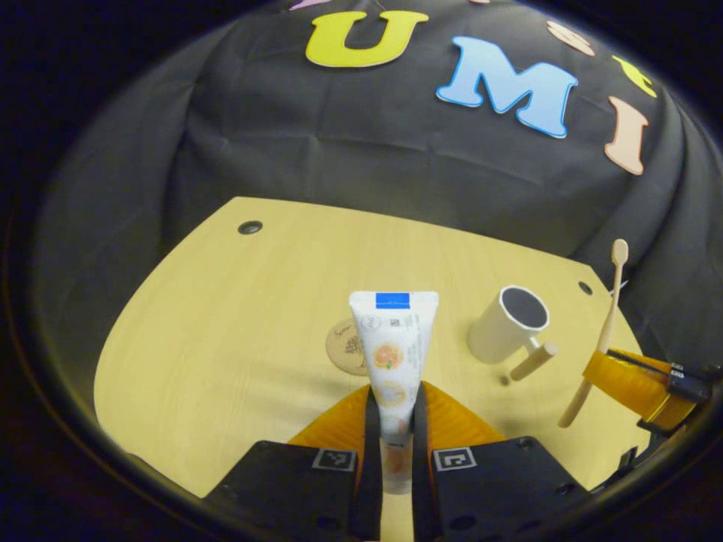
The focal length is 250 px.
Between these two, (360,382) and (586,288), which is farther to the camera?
(586,288)

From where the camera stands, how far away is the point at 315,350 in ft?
1.027

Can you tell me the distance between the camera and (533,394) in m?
0.247

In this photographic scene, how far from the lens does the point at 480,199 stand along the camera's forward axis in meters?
0.682

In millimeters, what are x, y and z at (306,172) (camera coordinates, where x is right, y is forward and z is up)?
(-190, 721, 367)

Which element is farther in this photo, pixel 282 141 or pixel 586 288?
pixel 282 141

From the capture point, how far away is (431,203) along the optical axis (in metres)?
0.729

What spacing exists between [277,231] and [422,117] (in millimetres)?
542

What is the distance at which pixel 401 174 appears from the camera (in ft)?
2.242

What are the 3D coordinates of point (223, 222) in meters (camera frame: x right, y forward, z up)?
(-0.374, 0.557, 0.146)

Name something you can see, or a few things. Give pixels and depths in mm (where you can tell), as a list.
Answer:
- white toothpaste tube (392, 346): 94 mm
- yellow wooden desktop (230, 316): 340 mm
- round brown coaster (346, 346): 317 mm
- toothbrush (603, 331)
- white cup (509, 322): 245 mm

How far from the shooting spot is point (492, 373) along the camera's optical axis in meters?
0.286

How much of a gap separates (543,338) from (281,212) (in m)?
0.715

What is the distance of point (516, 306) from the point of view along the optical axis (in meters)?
0.307

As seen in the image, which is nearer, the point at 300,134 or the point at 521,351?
the point at 521,351

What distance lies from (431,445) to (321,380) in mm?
227

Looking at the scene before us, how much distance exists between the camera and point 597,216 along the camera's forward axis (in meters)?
0.563

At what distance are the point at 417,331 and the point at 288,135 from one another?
806mm
